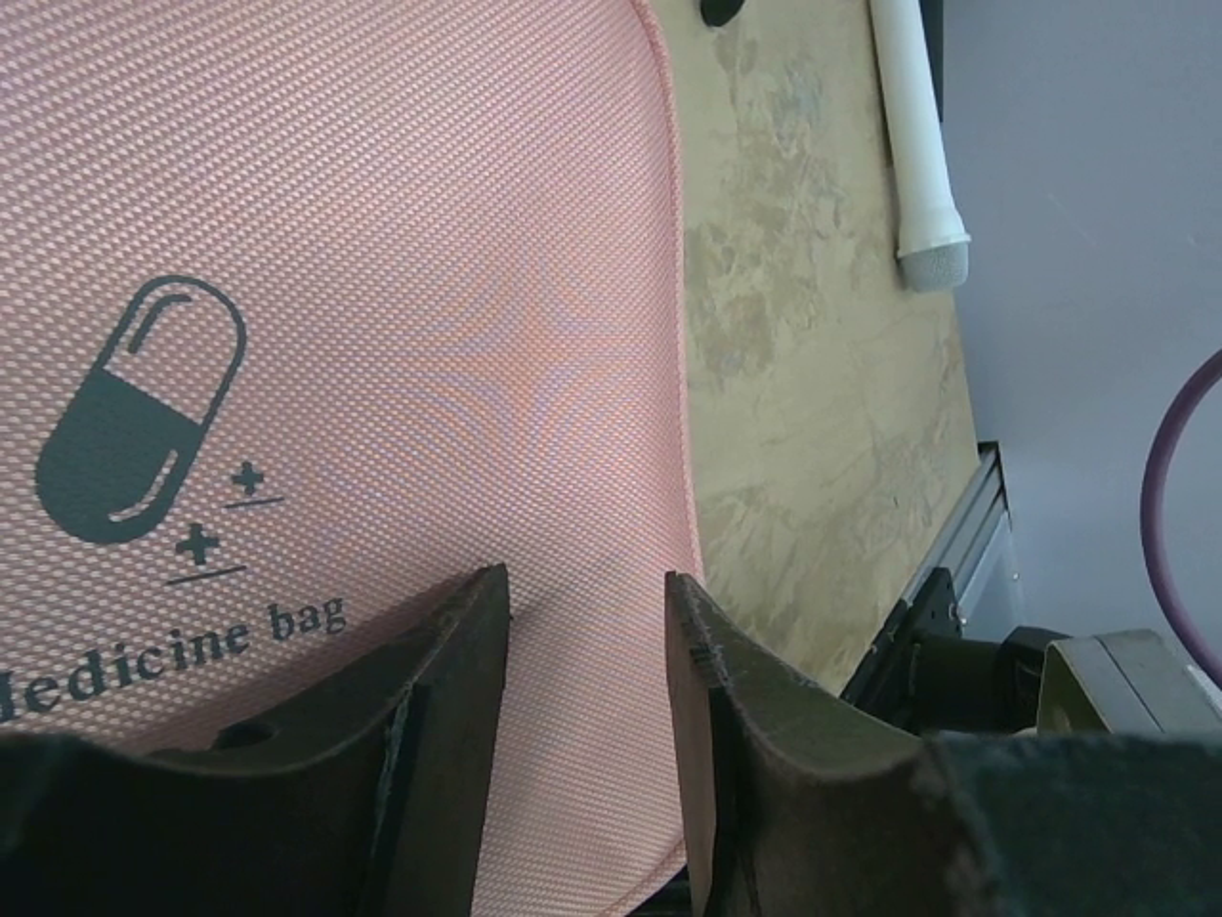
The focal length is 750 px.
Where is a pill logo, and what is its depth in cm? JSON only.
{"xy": [121, 449], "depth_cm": 9.4}
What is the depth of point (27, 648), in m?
0.09
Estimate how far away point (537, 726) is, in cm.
14.5
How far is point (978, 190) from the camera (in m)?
0.62
